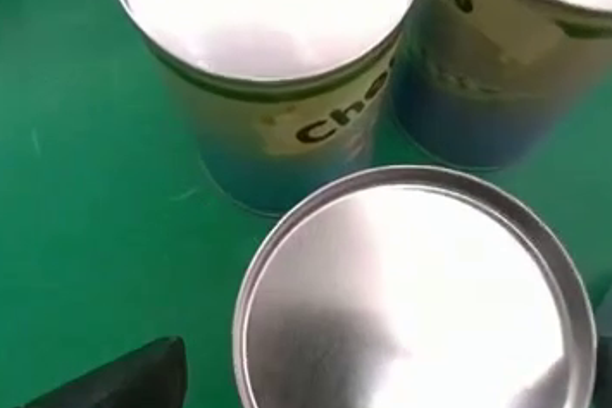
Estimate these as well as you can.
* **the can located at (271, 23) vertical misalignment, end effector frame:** up by 62 mm
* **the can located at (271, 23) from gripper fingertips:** 70 mm
